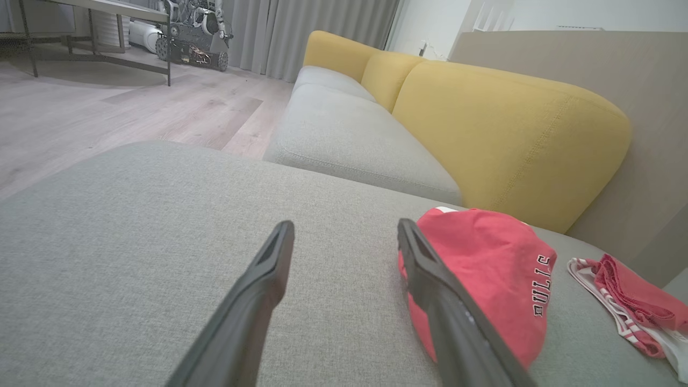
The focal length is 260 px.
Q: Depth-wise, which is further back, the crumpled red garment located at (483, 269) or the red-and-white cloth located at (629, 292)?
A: The red-and-white cloth.
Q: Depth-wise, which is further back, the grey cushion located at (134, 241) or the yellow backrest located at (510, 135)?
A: The yellow backrest.
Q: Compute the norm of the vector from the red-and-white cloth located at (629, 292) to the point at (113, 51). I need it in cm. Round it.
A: About 354 cm.
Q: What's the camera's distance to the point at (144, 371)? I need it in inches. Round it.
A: About 6 in.
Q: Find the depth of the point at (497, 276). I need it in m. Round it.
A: About 0.22 m.
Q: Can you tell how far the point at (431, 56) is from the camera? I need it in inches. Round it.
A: About 78 in.
